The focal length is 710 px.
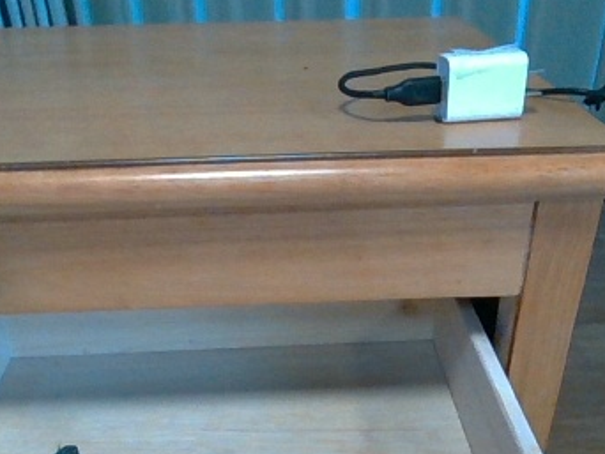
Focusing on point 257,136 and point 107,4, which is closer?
point 257,136

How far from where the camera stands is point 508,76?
0.416 m

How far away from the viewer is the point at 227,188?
36.5 cm

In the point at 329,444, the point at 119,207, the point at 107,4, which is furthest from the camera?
the point at 107,4

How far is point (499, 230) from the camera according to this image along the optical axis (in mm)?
398

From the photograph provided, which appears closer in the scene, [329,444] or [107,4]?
[329,444]

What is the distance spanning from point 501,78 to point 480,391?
0.608ft

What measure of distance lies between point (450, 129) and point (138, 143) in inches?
6.88

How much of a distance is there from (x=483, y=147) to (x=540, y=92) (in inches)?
4.38

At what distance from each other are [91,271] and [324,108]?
0.572ft

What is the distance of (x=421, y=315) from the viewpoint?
543 millimetres

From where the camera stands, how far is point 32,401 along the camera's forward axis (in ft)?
1.604

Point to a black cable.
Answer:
[416,90]

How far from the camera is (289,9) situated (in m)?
1.476

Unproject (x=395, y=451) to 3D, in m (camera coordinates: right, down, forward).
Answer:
(0.060, 0.146, 0.444)

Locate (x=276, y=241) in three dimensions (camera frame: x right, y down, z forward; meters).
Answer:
(-0.014, 0.008, 0.391)

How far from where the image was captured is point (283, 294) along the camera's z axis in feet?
1.340

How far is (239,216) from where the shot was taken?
15.06 inches
